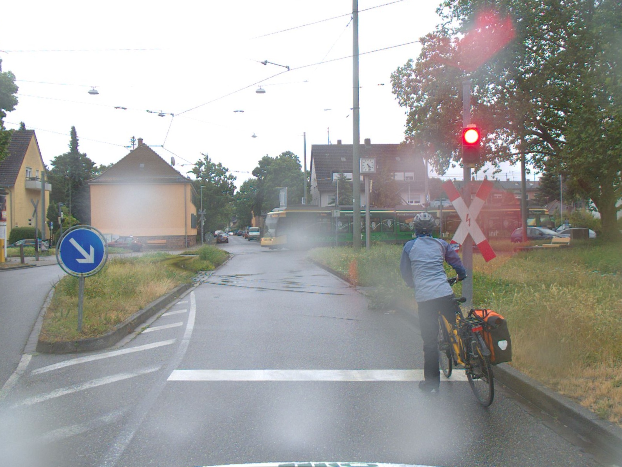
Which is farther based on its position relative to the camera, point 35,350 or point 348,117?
point 348,117

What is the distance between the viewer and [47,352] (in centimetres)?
827

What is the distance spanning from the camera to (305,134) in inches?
2758

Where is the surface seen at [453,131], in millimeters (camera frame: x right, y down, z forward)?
(8040, -5501, 35749)

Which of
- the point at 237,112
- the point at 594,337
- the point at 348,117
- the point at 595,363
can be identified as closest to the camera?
the point at 595,363

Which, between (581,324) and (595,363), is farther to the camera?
(581,324)

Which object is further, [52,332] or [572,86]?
[572,86]

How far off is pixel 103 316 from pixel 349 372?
4974mm

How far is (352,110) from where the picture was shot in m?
26.5

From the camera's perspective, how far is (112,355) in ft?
26.2

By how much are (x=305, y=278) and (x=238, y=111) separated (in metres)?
7.51

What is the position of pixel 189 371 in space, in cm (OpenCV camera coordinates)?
(-169, 182, 869)

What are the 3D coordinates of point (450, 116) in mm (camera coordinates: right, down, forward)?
(7852, -6252, 35554)

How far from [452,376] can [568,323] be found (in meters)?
2.28

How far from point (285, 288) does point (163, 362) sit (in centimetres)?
921

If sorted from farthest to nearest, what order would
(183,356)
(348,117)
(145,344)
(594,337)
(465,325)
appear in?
(348,117) > (145,344) > (183,356) > (594,337) > (465,325)

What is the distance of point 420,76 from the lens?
978 centimetres

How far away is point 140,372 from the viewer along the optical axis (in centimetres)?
852

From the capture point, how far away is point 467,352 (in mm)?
5467

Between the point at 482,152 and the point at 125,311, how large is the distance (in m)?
30.9

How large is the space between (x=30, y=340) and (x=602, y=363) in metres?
6.94

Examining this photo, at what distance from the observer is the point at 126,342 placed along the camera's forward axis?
8.55m

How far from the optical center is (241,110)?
2389cm
